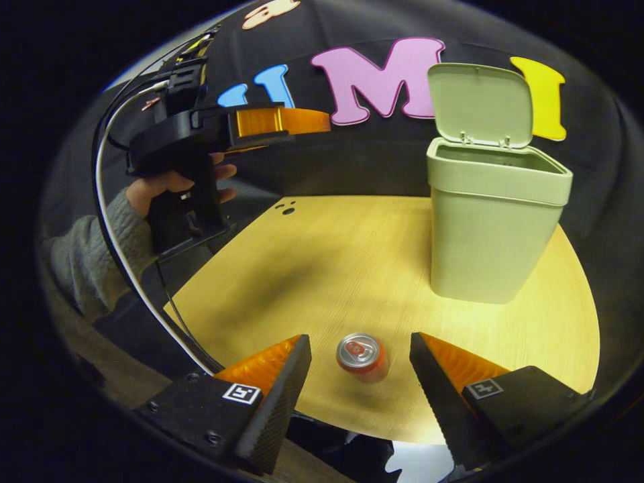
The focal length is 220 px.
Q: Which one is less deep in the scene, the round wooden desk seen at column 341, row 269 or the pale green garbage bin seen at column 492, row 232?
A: pale green garbage bin
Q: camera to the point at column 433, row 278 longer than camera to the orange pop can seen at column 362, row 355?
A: yep
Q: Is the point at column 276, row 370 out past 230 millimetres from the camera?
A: nope
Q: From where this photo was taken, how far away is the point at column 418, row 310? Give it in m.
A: 0.327
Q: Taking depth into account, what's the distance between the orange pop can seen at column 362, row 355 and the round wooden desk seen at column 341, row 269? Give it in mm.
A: 290
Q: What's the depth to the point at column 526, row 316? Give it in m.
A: 0.219
